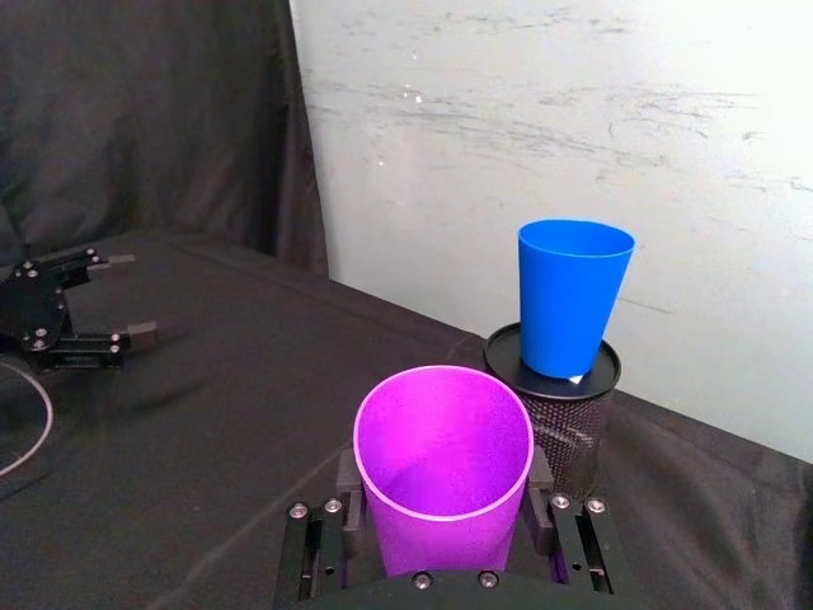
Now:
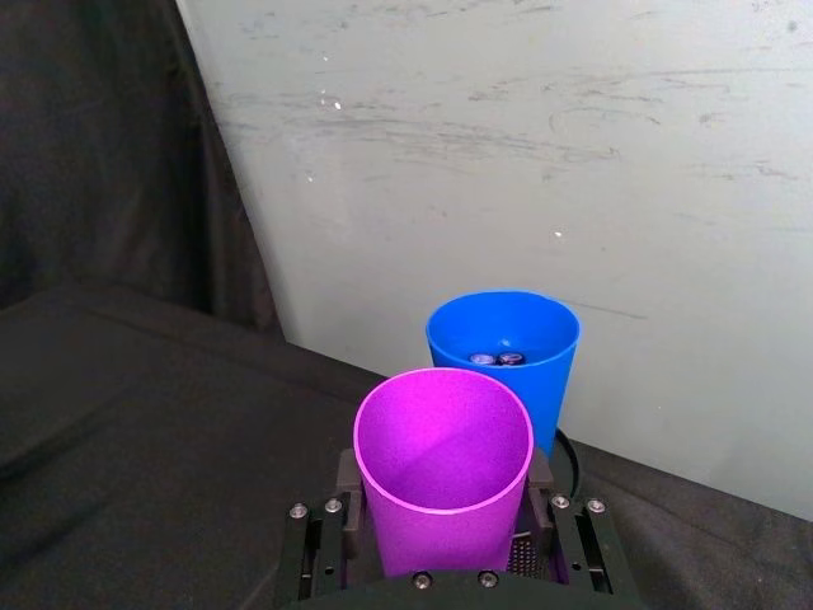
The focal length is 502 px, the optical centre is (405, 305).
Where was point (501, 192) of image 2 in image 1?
[556, 188]
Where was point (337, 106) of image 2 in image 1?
[418, 99]
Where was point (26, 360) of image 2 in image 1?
[130, 278]
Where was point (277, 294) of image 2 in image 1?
[330, 269]
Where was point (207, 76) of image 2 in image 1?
[301, 64]
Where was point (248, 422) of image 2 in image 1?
[326, 342]
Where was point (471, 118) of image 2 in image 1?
[539, 120]
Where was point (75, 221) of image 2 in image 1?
[175, 173]
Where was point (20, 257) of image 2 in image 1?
[127, 196]
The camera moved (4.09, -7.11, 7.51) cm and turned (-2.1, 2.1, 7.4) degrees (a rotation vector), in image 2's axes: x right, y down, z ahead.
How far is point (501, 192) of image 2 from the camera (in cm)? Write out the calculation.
In image 1: (556, 188)
Lens distortion: small
Without the rotation = (556, 188) rotated by (2.1, -2.1, -7.4) degrees = (520, 152)
Disparity in y = 152 − 192 = -40 px
Pixels from centre = 152 − 305 = -153 px
Depth = (focal length × move down − pixels from centre × move ahead) ÷ disparity = (502 × (-7.11) − (-153) × 7.51) ÷ (-40) = (-3569.22 − (-1149.03)) ÷ (-40) = -2420.19 ÷ (-40) = 60.5 cm
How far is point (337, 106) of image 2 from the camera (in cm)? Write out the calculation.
In image 1: (418, 99)
Lens distortion: small
Without the rotation = (418, 99) rotated by (2.1, -2.1, -7.4) degrees = (371, 78)
Disparity in x = 371 − 337 = 34 px
Pixels from centre = 371 − 405 = -34 px
Depth = (focal length × move right − pixels from centre × move ahead) ÷ disparity = (502 × 4.09 − (-34) × 7.51) ÷ 34 = (2053.18 − (-255.34)) ÷ 34 = 2308.52 ÷ 34 = 67.9 cm
